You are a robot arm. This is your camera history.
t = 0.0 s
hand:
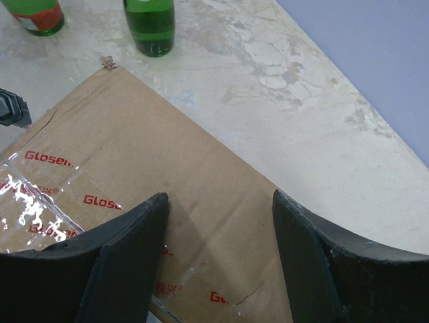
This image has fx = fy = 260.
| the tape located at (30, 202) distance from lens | 5.5 inches |
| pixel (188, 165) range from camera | 6.2 inches |
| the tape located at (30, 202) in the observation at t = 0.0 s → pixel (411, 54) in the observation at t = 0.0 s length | 17.3 inches |
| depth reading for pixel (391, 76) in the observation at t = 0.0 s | 14.8 inches |
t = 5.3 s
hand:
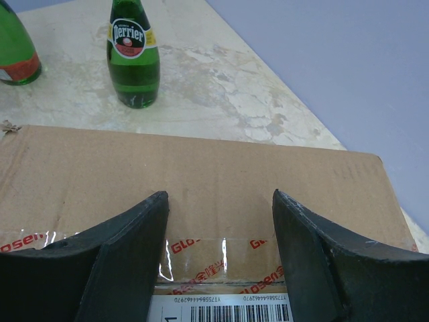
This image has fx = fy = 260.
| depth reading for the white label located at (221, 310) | 4.9 inches |
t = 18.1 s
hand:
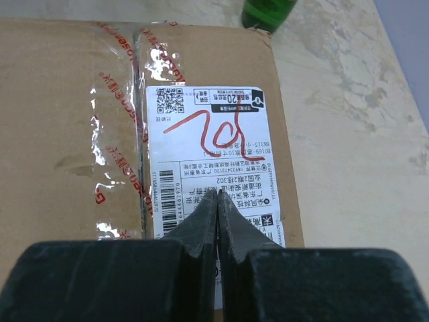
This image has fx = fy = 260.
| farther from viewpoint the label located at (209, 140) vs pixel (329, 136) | Pixel (329, 136) |
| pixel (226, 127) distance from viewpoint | 6.5 inches |
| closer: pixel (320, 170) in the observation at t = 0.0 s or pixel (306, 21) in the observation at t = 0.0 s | Pixel (320, 170) in the observation at t = 0.0 s |
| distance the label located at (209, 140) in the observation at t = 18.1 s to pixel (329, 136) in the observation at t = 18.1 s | 11.4 inches |
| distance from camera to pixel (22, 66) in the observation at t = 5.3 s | 14.0 inches |
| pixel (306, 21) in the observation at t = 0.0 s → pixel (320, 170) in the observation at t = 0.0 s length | 10.4 inches |
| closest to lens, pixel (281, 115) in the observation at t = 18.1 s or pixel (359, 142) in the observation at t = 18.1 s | Pixel (281, 115) in the observation at t = 18.1 s |
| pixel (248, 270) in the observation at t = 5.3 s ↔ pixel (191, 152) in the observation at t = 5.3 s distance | 3.0 inches |
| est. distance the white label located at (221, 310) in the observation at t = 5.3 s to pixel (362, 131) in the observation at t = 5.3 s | 14.8 inches |
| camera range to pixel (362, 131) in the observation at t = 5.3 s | 16.0 inches |
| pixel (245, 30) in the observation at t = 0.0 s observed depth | 17.4 inches |
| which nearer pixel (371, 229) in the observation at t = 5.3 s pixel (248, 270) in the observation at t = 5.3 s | Pixel (248, 270) in the observation at t = 5.3 s |
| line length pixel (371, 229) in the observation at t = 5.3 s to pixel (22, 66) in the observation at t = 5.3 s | 17.5 inches |
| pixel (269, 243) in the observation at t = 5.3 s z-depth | 5.7 inches |
